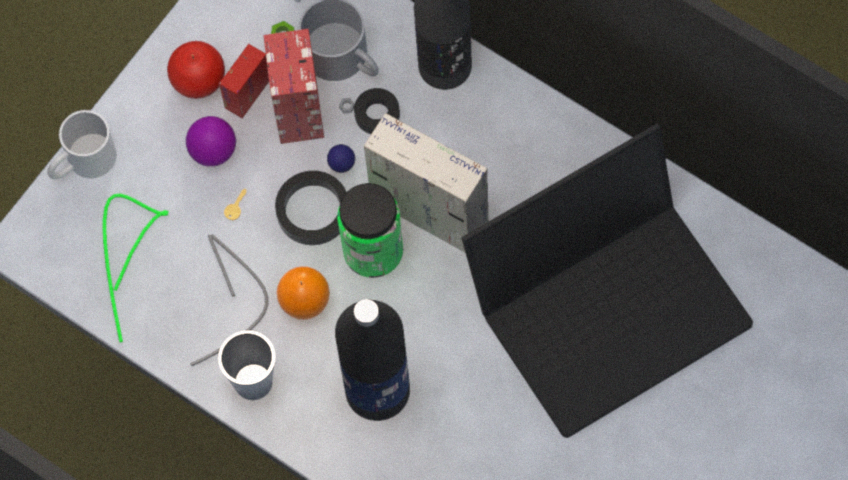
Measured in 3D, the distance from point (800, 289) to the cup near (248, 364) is 2.5 feet.
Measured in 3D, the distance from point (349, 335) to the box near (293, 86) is 1.4 feet.
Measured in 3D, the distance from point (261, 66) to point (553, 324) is 1.8 feet.
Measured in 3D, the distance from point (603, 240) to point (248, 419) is 1.8 feet.
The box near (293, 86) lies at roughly 12.7 feet from the camera.
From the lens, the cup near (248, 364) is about 12.7 feet away.
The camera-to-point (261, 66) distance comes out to 13.0 feet.
